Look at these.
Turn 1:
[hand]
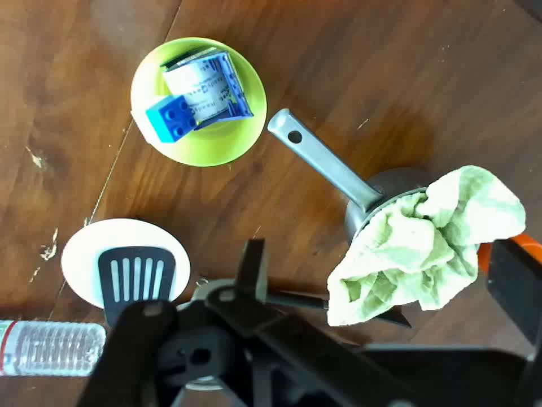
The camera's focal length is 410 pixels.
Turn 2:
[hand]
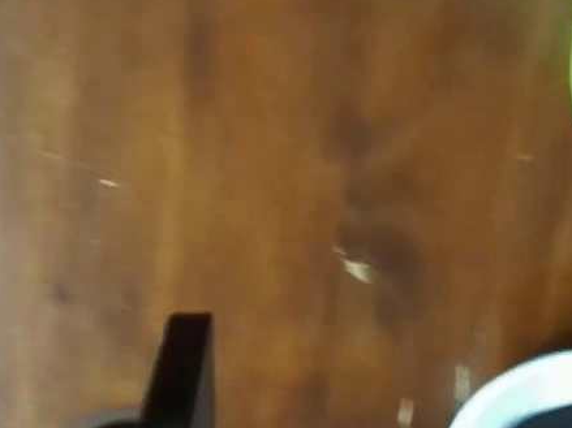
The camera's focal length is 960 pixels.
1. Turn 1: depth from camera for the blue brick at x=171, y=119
14.4 in.
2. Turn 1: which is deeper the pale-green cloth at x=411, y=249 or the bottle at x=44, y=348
The bottle.
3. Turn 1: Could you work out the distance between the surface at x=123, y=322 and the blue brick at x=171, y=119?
11.1 in.
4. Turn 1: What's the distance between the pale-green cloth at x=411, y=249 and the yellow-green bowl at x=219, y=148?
8.4 in.
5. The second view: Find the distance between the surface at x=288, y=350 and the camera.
19.0 in.
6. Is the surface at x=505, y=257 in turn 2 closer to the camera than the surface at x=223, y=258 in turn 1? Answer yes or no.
Yes.
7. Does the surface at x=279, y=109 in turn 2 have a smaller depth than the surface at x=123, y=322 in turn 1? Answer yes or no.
No.
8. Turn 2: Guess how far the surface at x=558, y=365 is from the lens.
18.4 in.
